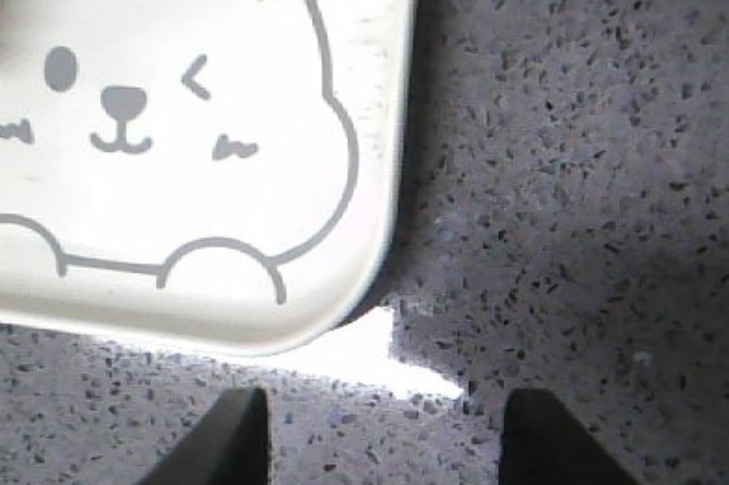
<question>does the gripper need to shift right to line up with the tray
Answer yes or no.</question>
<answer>No.</answer>
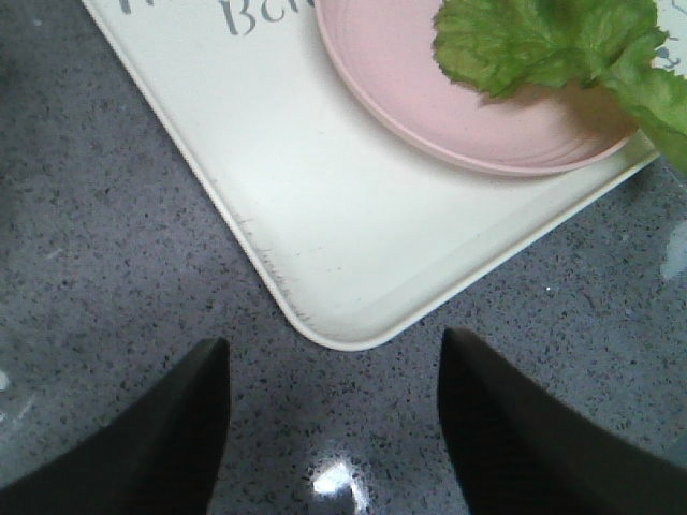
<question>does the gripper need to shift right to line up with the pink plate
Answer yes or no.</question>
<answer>Yes.</answer>
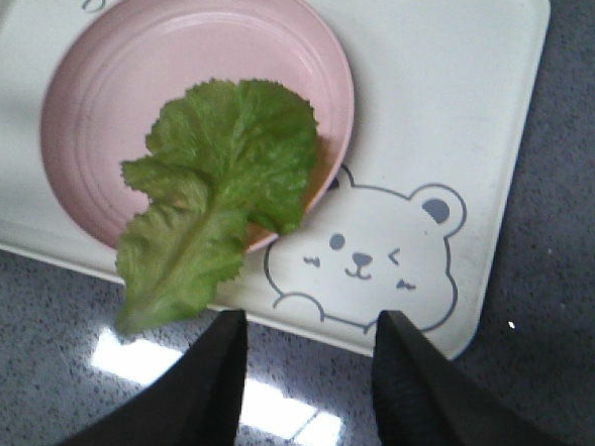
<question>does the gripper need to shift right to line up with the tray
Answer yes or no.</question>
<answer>Yes.</answer>
